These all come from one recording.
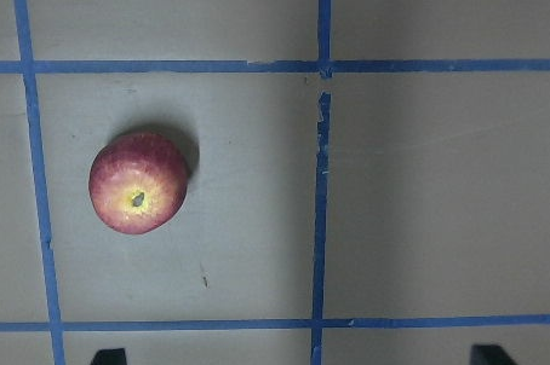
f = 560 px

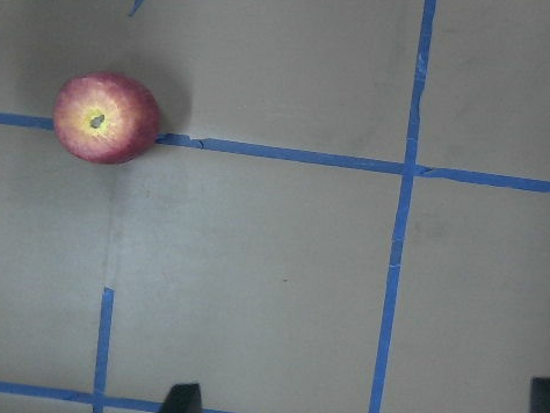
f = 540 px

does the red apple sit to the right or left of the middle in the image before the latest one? left
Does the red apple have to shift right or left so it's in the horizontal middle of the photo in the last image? right
